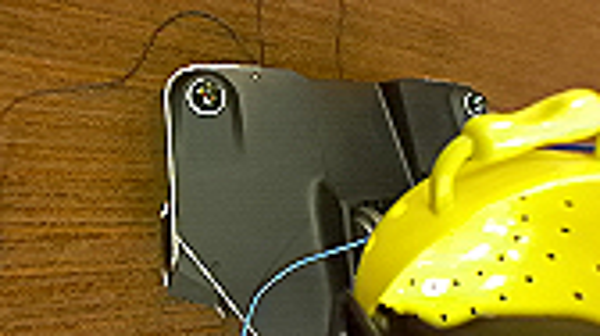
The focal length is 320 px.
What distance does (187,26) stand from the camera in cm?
62.7

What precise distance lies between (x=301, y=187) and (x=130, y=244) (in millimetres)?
287

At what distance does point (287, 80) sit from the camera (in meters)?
0.54

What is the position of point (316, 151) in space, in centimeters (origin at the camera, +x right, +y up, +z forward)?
(2.6, 2.6, 51.3)

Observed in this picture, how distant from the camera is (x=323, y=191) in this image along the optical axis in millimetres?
485

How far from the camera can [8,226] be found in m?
0.56

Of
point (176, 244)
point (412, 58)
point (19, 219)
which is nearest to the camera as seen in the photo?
point (176, 244)

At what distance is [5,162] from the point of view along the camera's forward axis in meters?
0.57

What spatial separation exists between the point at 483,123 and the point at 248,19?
67.5 centimetres

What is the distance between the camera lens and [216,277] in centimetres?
41.5

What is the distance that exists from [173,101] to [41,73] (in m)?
0.34

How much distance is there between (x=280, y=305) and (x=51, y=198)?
0.44m

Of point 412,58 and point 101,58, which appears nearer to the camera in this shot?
point 101,58

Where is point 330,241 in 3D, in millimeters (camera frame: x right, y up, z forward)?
(43, -104, 460)

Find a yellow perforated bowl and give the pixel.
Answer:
(505,230)

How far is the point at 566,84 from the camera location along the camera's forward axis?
102.8cm

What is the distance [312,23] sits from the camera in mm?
750

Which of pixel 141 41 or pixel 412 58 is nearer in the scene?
pixel 141 41
